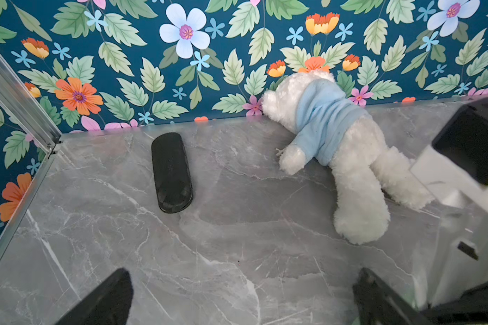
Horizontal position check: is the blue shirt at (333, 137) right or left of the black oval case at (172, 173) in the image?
right
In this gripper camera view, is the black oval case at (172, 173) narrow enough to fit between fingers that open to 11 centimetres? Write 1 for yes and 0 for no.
1
